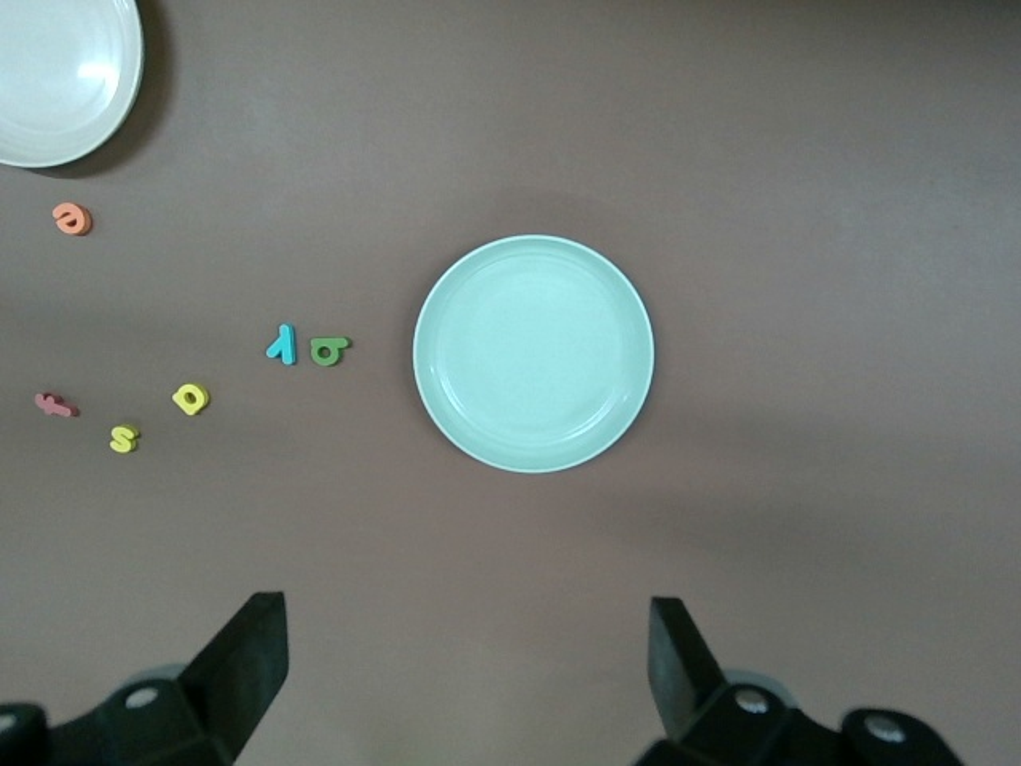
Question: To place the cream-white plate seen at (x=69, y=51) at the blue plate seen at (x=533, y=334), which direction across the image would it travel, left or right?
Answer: right

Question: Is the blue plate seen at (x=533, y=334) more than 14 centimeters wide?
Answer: yep

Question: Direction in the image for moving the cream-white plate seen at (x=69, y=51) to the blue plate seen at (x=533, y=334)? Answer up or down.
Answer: down

